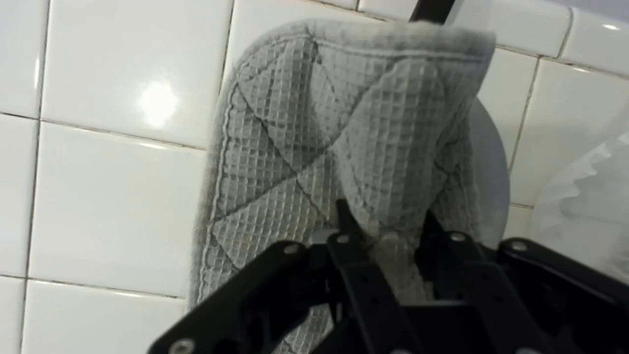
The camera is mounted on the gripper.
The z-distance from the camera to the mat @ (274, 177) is seventeen centimetres.
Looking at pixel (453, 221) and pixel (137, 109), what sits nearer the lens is pixel (453, 221).
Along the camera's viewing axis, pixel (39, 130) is twenty-four centimetres out.
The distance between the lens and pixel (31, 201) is twenty-five centimetres.
